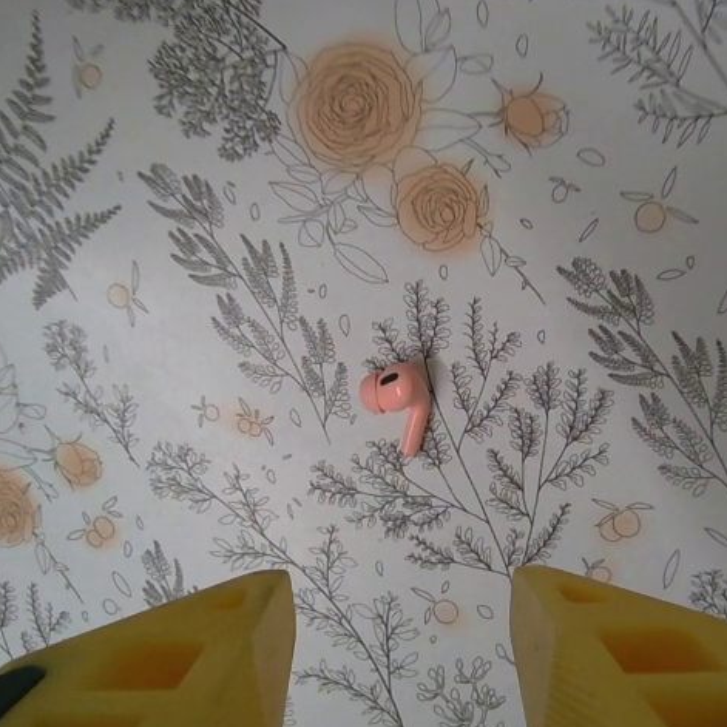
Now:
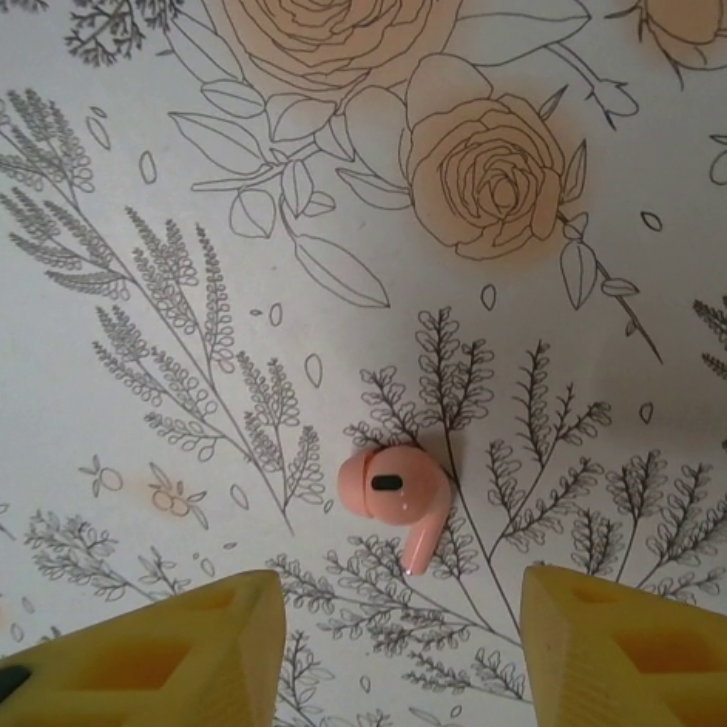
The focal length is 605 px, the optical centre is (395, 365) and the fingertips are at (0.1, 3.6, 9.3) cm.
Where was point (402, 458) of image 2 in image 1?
[398, 367]
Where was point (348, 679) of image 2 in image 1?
[366, 565]
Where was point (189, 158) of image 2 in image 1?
[278, 205]
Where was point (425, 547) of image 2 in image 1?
[415, 434]
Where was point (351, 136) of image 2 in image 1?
[365, 189]
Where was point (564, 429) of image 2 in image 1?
[495, 352]
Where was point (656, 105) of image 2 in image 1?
[519, 165]
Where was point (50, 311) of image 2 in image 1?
[187, 299]
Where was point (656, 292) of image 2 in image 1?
[535, 263]
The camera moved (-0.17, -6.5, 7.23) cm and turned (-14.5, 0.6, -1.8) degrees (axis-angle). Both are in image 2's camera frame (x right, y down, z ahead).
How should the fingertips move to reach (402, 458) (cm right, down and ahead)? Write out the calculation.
In image 1: (398, 367)
Lens distortion: small
Without the rotation = (398, 367) rotated by (14.5, -0.6, 1.8) degrees = (394, 211)
Shift in y = 211 - 458 = -247 px
Pixels from centre = 211 - 365 = -154 px
Depth = (focal length × move down - pixels from centre × move ahead) / shift = (605 × (-6.5) - (-154) × 7.23) / (-247) = (-3932.5 - (-1113.42)) / (-247) = -2819.08 / (-247) = 11.4 cm
Right of the camera = (x - centre x) × depth / focal length = (402 - 395) × 11.4 / 605 = 0.1 cm
Down from the camera = (y - centre y) × depth / focal length = (458 - 365) × 11.4 / 605 = 1.8 cm
Offset = (right, down, depth) - fingertips = (0.1, 1.8, 11.4) - (0.1, 3.6, 9.3) = (0.0, -1.8, 2.1) cm
Between the fingers? no
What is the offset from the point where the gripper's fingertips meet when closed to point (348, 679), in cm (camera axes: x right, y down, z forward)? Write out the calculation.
In image 1: (366, 565)
Lens distortion: small
Without the rotation = (366, 565) rotated by (14.5, -0.6, 1.8) degrees = (358, 404)
Shift in y = 404 - 679 = -275 px
Pixels from centre = 404 - 365 = 39 px
Depth = (focal length × move down - pixels from centre × move ahead) / shift = (605 × (-6.5) - 39 × 7.23) / (-275) = (-3932.5 - 281.97) / (-275) = -4214.47 / (-275) = 15.3 cm
Right of the camera = (x - centre x) × depth / focal length = (348 - 395) × 15.3 / 605 = -1.2 cm
Down from the camera = (y - centre y) × depth / focal length = (679 - 365) × 15.3 / 605 = 7.9 cm
Offset = (right, down, depth) - fingertips = (-1.2, 7.9, 15.3) - (0.1, 3.6, 9.3) = (-1.3, 4.3, 6.0) cm
Between the fingers? no
